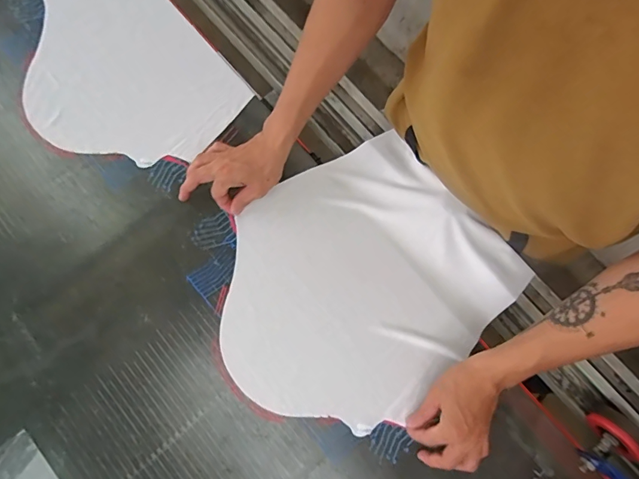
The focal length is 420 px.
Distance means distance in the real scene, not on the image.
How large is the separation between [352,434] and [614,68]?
0.51 metres

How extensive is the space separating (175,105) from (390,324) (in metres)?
0.49

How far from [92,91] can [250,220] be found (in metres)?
0.35

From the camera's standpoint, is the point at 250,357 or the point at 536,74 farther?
the point at 250,357

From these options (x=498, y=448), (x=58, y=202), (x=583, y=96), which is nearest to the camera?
(x=583, y=96)

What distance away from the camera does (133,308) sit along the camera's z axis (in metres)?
0.61

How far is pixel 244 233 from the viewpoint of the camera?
2.071 ft

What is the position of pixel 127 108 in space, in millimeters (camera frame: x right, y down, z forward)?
(-313, -214, 684)

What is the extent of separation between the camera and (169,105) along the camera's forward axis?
685mm

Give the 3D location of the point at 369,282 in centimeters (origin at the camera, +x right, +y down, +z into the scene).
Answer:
(7.5, 6.5, 62.9)

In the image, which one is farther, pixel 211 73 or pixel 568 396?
pixel 211 73

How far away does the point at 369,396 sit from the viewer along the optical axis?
1.906 ft

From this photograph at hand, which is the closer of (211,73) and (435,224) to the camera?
(435,224)

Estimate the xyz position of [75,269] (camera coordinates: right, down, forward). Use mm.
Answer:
(-366, 45, 631)

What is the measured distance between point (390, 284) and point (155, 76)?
1.695 ft

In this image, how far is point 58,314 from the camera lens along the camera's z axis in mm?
609

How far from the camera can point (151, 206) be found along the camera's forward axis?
0.65 metres

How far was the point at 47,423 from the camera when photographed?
0.57 metres

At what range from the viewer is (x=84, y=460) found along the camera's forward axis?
567 mm

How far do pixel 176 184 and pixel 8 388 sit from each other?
1.204ft

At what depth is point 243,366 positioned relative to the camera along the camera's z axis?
22.99 inches

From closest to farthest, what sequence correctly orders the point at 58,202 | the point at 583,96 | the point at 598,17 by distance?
1. the point at 598,17
2. the point at 583,96
3. the point at 58,202

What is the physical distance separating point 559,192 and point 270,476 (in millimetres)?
493
